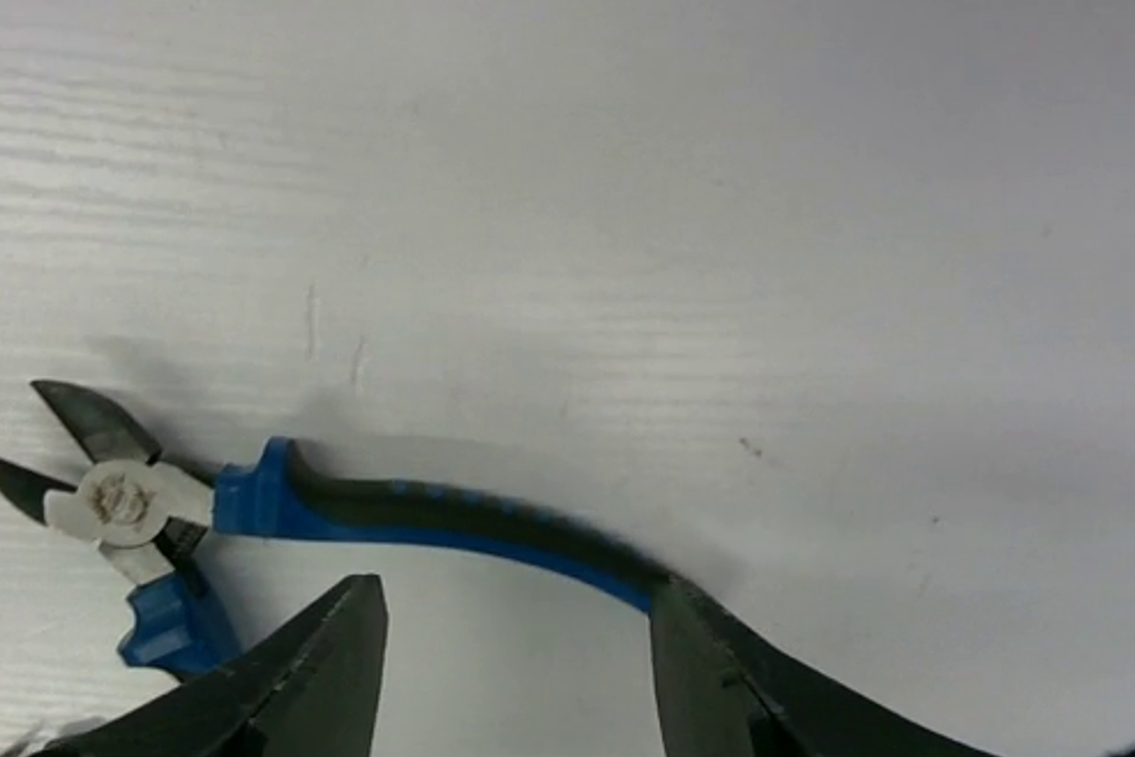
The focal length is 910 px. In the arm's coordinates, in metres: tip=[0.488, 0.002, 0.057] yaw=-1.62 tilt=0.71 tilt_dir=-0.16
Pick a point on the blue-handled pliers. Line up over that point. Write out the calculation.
Blue-handled pliers: pixel (139, 506)
Where the gripper would land: (498, 536)
Offset right in the image ≈ -0.073 m
Offset up in the image ≈ 0.009 m
Image right, in the arm's axes = (cos(yaw), sin(yaw)) = (cos(-1.62), sin(-1.62)) = (-0.049, -0.999)
Image up, in the arm's axes = (-sin(yaw), cos(yaw)) = (0.999, -0.049)
Move = offset right · image right + offset up · image up = -0.073 · (-0.049, -0.999) + 0.009 · (0.999, -0.049) = (0.013, 0.072) m
New position = tip + move = (0.488, 0.002) + (0.013, 0.072) = (0.501, 0.074) m
Length of the move = √(0.013² + 0.072²) = 0.073 m
Lined up before the move (within 0.02 m)? 0.073 ≥ 0.02, so no
